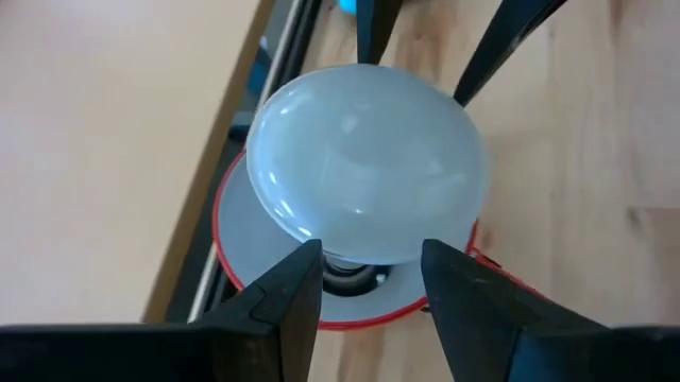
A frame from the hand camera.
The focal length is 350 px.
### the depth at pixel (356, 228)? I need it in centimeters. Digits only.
11.0

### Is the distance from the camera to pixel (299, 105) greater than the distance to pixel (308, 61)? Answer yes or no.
No.

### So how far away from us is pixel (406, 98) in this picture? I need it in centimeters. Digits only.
12.6

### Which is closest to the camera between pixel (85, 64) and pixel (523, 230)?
pixel (523, 230)

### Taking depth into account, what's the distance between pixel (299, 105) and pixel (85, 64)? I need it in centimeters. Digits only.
56.8

